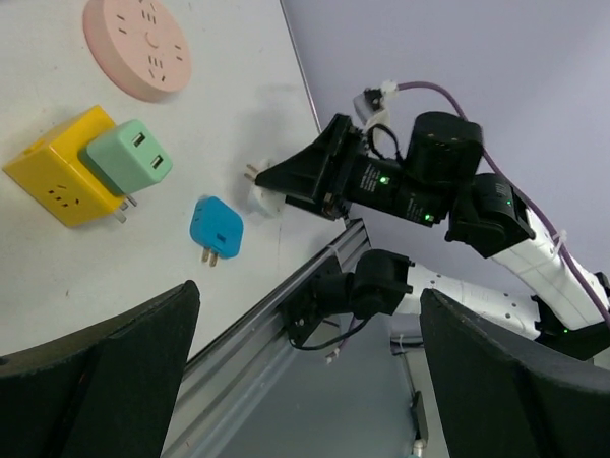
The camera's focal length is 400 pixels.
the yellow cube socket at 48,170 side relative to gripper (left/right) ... Left
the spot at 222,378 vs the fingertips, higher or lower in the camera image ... Lower
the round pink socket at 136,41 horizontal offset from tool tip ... 171 mm to the left
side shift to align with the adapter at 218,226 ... 115 mm to the left
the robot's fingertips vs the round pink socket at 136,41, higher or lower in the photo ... Lower
